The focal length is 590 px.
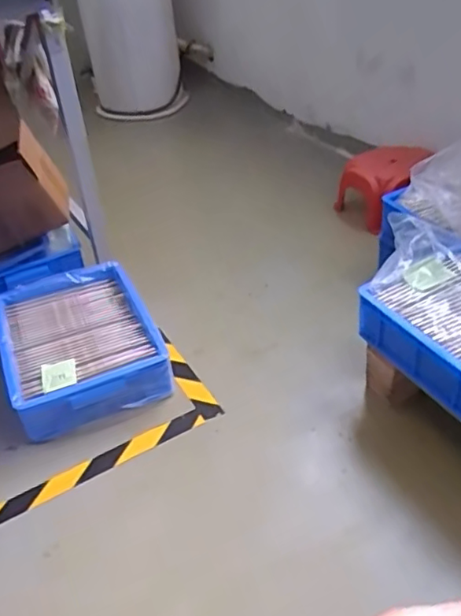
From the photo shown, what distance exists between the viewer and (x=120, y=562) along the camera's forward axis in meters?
1.00

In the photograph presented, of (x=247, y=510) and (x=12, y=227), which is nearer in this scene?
(x=247, y=510)

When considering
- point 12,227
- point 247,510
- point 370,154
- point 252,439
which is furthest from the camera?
point 370,154

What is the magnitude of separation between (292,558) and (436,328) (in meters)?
0.46

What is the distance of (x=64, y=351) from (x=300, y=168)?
117.7 centimetres

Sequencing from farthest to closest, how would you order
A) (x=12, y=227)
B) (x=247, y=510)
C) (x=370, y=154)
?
(x=370, y=154), (x=12, y=227), (x=247, y=510)

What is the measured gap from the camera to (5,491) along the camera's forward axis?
110.5cm

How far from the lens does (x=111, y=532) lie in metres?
1.04

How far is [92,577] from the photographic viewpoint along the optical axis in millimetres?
983

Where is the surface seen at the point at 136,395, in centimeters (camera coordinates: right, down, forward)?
(-19.4, 18.1, 122.5)

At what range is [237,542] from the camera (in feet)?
3.37

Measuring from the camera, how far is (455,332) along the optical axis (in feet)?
3.31

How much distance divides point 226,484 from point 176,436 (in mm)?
150

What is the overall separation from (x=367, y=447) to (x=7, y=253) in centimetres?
104.9

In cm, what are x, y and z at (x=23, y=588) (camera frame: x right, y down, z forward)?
(-33.7, 45.7, 96.8)

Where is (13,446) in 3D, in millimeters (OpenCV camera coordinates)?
(-437, 278, 1199)

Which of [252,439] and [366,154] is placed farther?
[366,154]

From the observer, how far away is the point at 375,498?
1.04 metres

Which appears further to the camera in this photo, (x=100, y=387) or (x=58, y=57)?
(x=58, y=57)

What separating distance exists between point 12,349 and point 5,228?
17.43 inches

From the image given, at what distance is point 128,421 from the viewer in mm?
1216

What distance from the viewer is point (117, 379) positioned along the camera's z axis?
1195 mm

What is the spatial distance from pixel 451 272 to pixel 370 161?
0.74 metres
